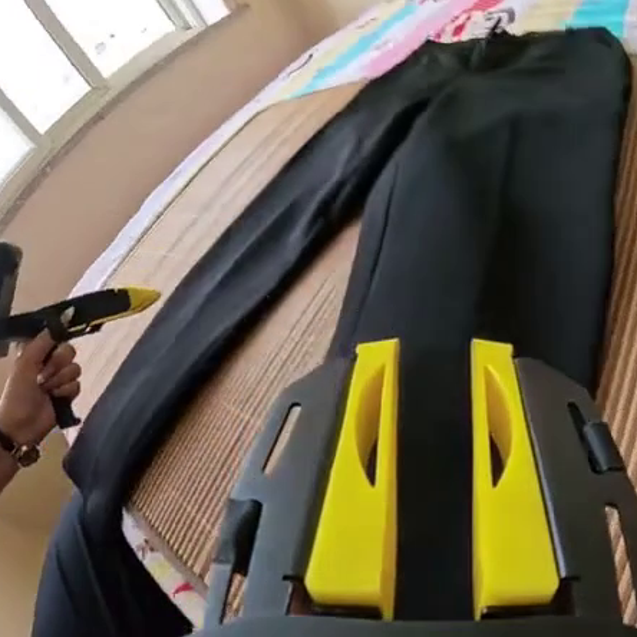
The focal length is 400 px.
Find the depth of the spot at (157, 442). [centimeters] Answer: roughly 32.0 centimeters
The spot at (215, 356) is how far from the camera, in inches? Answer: roughly 12.9 inches
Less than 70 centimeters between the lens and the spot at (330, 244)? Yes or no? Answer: yes
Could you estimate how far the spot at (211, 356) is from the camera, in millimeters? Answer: roughly 328 millimeters
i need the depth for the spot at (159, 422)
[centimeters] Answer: roughly 31.7 centimeters
